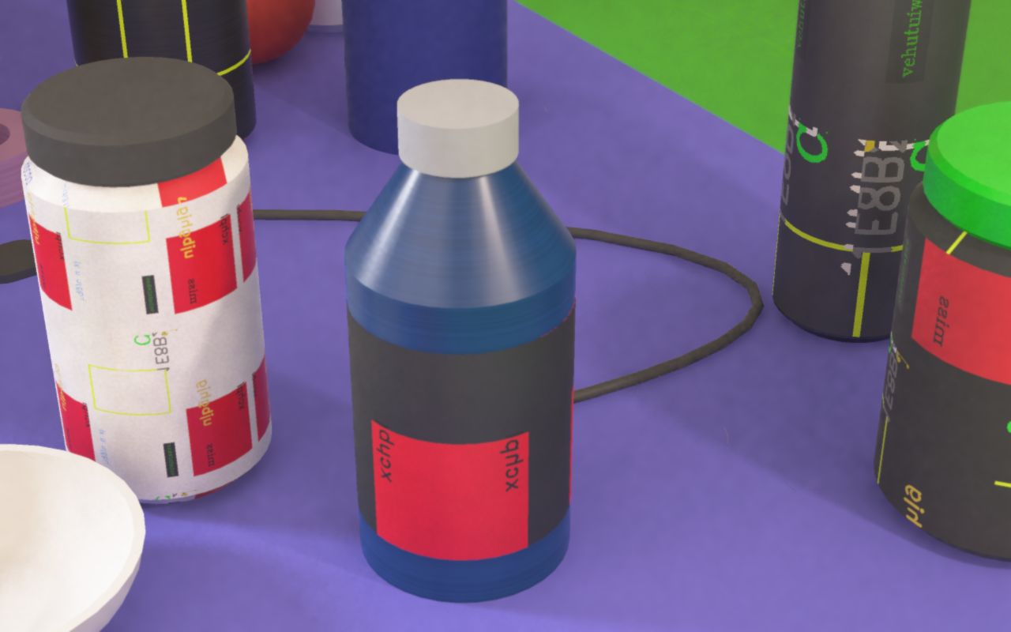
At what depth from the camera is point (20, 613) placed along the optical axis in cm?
45.3

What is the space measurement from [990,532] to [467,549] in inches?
5.67

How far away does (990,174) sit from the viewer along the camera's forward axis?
1.424 feet

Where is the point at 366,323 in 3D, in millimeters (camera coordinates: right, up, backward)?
(-35, -2, -430)

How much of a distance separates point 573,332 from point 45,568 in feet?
0.53

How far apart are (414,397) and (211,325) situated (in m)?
0.07

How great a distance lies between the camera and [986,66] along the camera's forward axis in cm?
296.7

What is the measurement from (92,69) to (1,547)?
0.14 m

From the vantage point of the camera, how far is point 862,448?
52.4 centimetres

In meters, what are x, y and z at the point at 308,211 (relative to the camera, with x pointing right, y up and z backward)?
(-0.076, 0.040, -0.652)

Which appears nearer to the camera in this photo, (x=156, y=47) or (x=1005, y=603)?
(x=1005, y=603)

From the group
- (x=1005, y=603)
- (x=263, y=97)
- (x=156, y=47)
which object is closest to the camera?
(x=1005, y=603)

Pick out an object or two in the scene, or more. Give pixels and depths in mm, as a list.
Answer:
- jar (148, 272): 455 mm

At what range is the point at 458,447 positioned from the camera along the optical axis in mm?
436

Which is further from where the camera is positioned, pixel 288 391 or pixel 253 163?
pixel 253 163

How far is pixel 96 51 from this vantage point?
0.67 m

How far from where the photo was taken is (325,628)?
0.45 meters

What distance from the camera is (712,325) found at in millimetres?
587
